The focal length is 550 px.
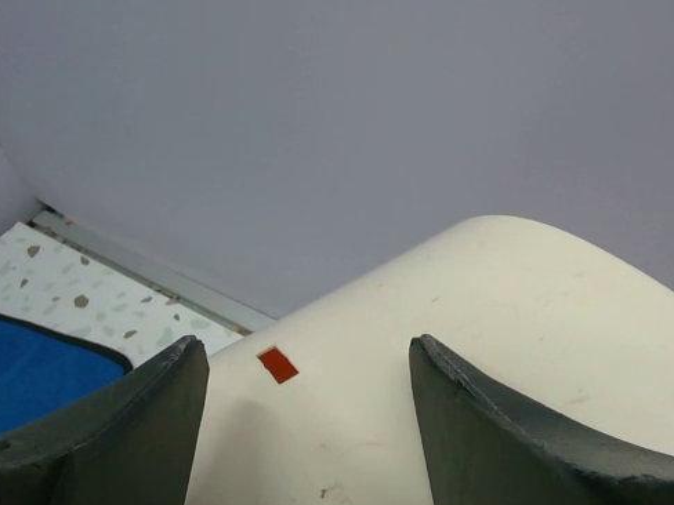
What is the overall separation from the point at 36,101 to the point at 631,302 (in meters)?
0.52

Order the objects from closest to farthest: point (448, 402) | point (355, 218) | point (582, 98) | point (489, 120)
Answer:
point (448, 402), point (582, 98), point (489, 120), point (355, 218)

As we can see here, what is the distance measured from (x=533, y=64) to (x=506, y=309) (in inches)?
4.90

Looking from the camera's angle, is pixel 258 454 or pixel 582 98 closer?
pixel 258 454

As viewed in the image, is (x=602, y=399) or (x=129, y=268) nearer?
(x=602, y=399)

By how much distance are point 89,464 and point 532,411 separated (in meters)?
0.07

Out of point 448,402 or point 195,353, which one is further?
point 195,353

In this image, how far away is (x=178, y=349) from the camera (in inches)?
5.11

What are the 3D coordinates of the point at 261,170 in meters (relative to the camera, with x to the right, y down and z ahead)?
(-0.052, -0.056, 0.378)

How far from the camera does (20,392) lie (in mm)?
454

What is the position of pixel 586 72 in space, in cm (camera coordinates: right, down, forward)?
(9.7, -7.0, 21.9)

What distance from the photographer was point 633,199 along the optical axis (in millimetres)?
243

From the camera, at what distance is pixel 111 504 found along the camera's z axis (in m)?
0.08

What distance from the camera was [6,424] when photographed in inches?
17.01

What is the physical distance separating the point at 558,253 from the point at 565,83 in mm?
95

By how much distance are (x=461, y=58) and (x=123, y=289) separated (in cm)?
41.1

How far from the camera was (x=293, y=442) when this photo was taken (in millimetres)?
129

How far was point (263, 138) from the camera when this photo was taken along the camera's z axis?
355mm

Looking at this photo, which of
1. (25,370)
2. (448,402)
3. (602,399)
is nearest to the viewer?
(448,402)

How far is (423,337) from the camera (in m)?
0.14

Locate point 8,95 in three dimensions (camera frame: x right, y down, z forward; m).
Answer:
(-0.320, -0.153, 0.519)

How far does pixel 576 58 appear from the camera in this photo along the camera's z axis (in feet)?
0.71

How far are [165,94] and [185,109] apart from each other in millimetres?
19
